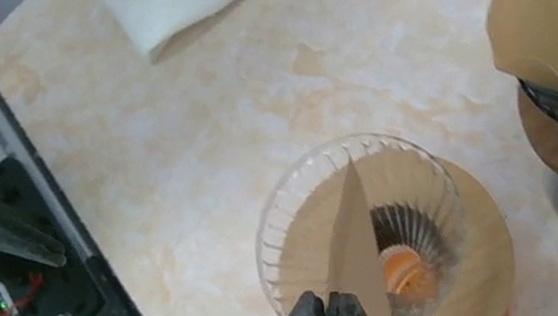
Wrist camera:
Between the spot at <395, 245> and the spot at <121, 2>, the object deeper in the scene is the spot at <121, 2>.
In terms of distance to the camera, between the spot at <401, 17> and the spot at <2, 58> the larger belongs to the spot at <2, 58>.
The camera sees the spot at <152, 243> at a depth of 57.0 centimeters.
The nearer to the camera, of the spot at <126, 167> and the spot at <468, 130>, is the spot at <468, 130>.
